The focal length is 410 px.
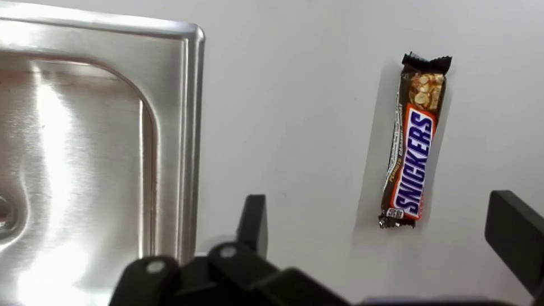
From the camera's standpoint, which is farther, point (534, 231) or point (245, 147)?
point (245, 147)

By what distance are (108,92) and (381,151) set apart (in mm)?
209

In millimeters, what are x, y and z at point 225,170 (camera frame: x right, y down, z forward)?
(-35, 14, 319)

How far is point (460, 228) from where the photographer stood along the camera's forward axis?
1.079 feet

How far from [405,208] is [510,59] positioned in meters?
0.132

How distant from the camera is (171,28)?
0.940 feet

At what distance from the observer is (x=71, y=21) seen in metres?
0.286

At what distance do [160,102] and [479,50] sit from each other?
23.2 cm

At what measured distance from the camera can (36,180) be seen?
341mm

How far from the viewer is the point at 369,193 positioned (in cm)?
32.2

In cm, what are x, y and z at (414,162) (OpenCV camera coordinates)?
(10.1, 0.7, 28.3)

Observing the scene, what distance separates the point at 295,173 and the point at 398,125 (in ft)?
0.282

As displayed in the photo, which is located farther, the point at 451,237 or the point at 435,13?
the point at 451,237

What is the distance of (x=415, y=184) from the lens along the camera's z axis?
11.36 inches

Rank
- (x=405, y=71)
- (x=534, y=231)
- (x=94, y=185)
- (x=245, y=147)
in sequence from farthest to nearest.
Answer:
1. (x=94, y=185)
2. (x=245, y=147)
3. (x=405, y=71)
4. (x=534, y=231)

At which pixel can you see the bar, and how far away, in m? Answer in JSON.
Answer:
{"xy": [413, 150], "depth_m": 0.281}

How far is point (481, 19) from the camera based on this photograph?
0.282 meters

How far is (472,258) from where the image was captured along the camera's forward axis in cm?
33.7
